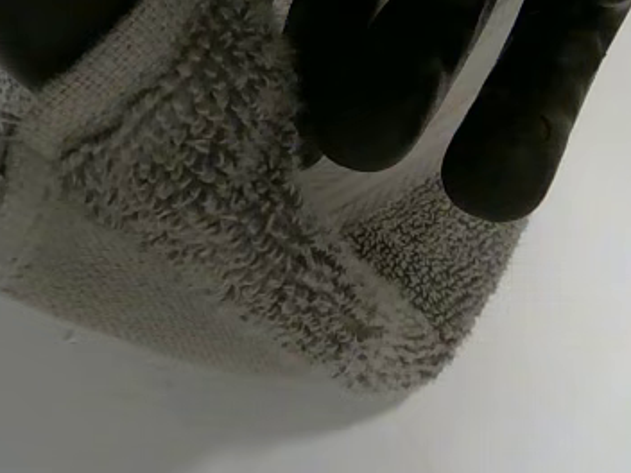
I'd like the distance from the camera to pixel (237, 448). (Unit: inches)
roughly 6.5 in
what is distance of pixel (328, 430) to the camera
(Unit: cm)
roughly 18.2 cm
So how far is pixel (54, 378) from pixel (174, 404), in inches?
roughly 1.1 in
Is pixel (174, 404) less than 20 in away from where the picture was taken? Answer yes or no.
yes
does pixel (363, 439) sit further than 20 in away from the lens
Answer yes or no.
no
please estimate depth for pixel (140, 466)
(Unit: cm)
roughly 15.3 cm
